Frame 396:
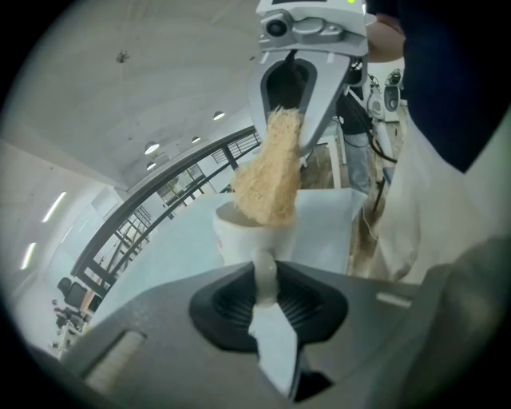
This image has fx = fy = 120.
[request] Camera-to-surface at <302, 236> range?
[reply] 7.7 inches.
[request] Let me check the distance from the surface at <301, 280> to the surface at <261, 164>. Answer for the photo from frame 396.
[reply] 3.5 inches.
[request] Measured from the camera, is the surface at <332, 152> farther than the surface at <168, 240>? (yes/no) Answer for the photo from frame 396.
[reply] Yes.
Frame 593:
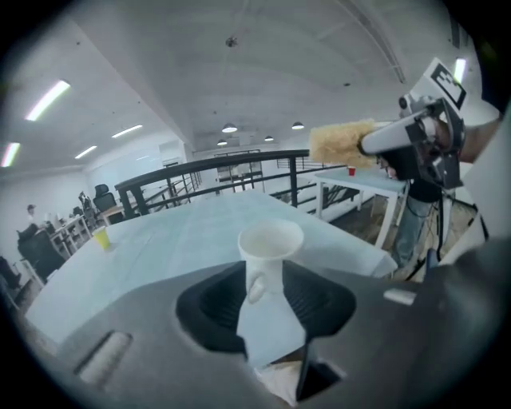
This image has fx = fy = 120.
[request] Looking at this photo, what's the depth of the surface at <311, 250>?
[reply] 9.8 inches.
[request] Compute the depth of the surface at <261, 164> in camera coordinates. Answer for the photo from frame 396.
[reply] 3.6 inches.
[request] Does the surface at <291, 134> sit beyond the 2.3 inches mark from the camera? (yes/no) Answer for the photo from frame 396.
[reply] Yes.
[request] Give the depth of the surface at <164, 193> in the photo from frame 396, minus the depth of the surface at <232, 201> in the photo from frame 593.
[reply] 173.6 inches.
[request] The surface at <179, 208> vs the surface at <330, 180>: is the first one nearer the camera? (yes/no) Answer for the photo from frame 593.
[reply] Yes.
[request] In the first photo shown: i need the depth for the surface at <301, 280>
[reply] 2.8 inches.
